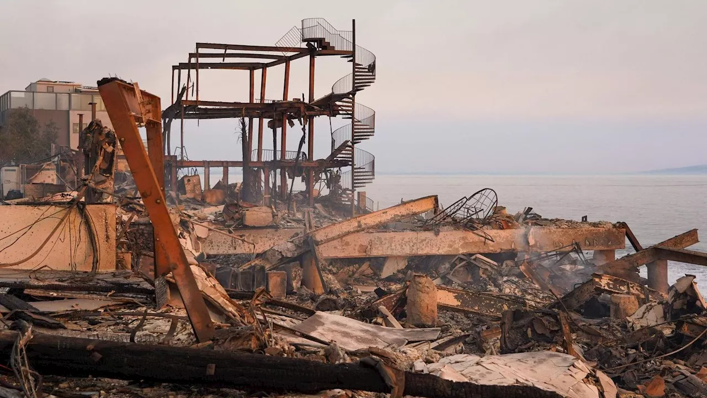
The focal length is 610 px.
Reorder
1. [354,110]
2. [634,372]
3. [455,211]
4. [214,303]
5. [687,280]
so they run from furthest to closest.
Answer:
[354,110], [455,211], [687,280], [634,372], [214,303]

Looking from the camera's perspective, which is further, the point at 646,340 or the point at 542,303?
the point at 542,303

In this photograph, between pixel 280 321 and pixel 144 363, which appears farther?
pixel 280 321

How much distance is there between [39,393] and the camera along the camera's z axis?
412cm

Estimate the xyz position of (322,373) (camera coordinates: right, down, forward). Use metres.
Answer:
(-0.21, 1.21, 4.25)

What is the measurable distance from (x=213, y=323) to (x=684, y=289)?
29.6ft

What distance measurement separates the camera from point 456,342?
8086mm

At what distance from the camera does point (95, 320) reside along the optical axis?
5.98 meters

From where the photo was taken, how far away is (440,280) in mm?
16719

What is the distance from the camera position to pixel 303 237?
52.7 ft

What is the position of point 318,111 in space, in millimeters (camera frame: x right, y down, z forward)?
(-1628, -4063, 28469)

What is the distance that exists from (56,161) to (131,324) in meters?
30.6

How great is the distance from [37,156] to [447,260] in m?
39.7

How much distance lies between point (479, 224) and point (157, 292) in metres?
12.3

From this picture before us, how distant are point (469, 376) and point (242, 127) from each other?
23935 millimetres

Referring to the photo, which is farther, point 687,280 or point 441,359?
point 687,280

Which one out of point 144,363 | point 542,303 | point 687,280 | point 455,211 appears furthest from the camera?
point 455,211

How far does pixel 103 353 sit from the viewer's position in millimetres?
4348

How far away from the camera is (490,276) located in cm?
1678

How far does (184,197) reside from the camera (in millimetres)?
27781

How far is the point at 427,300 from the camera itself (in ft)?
33.0

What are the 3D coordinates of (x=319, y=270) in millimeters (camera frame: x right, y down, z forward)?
(-860, 1797, 15531)

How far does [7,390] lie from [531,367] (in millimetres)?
4754
